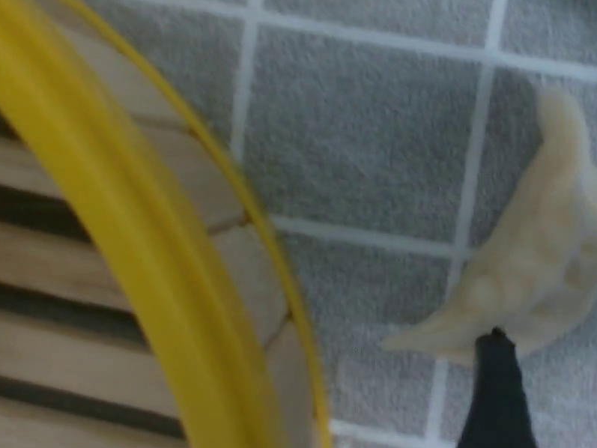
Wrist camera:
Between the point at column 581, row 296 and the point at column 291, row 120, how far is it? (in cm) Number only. 7.0
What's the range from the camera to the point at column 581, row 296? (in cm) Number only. 13.4
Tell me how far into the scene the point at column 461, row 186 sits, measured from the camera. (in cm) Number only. 13.9
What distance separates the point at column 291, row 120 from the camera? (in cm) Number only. 14.2
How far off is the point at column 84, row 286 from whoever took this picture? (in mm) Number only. 120
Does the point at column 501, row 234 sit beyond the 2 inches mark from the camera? yep
